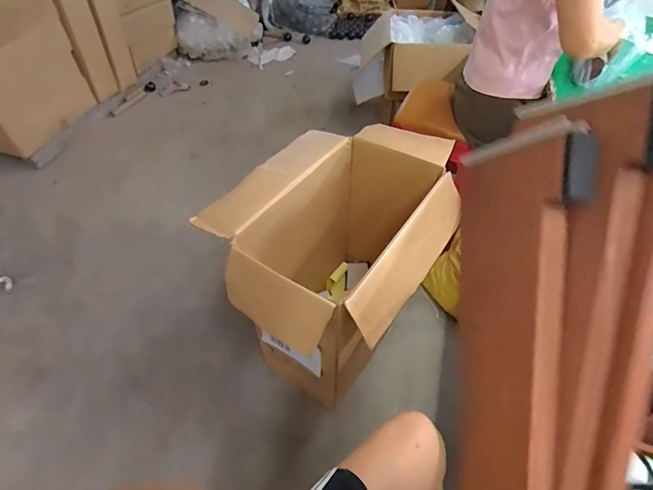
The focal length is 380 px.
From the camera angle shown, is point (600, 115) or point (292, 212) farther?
point (292, 212)

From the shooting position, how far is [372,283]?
70.3 centimetres

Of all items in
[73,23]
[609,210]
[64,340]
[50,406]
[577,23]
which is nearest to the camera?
[609,210]

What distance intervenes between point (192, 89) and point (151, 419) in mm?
2041

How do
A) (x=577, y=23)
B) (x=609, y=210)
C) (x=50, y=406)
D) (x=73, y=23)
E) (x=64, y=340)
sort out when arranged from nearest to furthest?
(x=609, y=210)
(x=577, y=23)
(x=50, y=406)
(x=64, y=340)
(x=73, y=23)

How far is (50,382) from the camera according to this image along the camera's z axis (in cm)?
105.1

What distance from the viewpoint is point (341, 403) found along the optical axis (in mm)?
1085

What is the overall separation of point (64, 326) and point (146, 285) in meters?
0.31

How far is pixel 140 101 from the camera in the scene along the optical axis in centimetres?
236.6

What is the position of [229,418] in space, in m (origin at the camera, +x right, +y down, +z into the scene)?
(-0.280, 0.501, 1.101)

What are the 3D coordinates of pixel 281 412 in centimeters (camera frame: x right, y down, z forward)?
(-13.0, 48.1, 109.7)

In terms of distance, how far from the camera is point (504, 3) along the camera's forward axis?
93.3 cm

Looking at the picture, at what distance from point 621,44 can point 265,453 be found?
1.40 m

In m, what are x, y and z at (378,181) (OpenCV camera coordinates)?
(0.159, -0.195, 1.168)

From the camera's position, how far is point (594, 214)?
0.580 feet

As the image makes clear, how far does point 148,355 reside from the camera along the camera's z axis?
111.3cm

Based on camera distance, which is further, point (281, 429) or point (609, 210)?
point (281, 429)

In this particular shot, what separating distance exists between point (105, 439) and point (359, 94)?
170.7 centimetres

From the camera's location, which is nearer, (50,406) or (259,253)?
(259,253)

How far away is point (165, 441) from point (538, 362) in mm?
1159

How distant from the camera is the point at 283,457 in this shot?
1.05 meters

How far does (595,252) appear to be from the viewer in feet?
0.58

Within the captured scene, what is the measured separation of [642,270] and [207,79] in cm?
275.5
